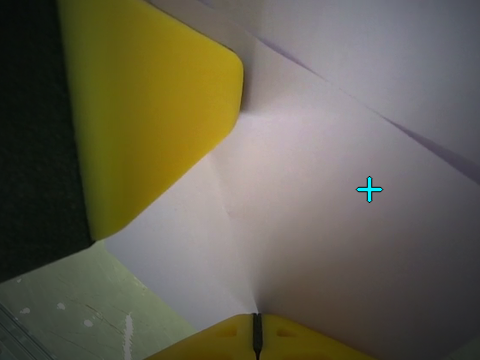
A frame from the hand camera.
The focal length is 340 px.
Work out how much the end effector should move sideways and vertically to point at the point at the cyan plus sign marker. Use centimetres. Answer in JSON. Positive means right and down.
{"right_cm": 2.2, "down_cm": -4.6}

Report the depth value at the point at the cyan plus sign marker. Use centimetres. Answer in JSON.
{"value_cm": 6.7}

